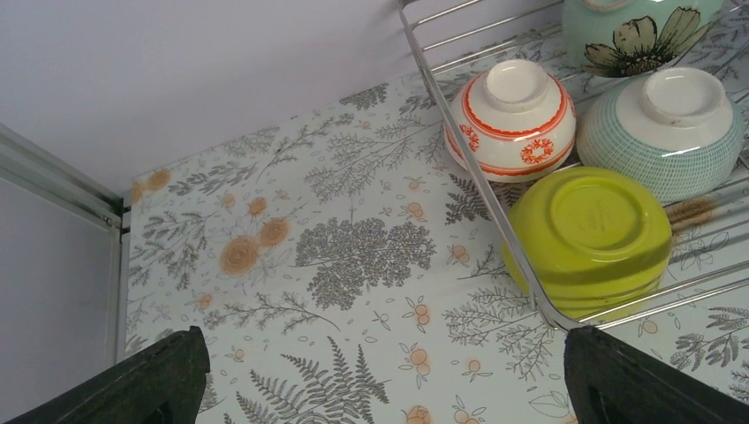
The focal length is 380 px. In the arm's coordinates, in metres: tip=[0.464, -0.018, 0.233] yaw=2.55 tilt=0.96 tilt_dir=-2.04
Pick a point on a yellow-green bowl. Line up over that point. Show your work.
Yellow-green bowl: at (588, 220)
Where the gripper would land: (437, 399)
Error right in the image ≈ 0.111 m
Error up in the image ≈ 0.099 m
Image right, in the arm's axes = (cos(yaw), sin(yaw)) = (cos(2.55), sin(2.55)) = (-0.830, 0.558)
Image up, in the arm's axes = (-sin(yaw), cos(yaw)) = (-0.558, -0.830)
Move = error right · image right + error up · image up = 0.111 · (-0.830, 0.558) + 0.099 · (-0.558, -0.830) = (-0.147, -0.020) m
Goal = tip + move = (0.464, -0.018) + (-0.147, -0.020) = (0.317, -0.038) m
Distance to move = √((-0.147)² + (-0.020)²) = 0.148 m
Lined up already (within 0.02 m)? 0.148 ≥ 0.02, so no
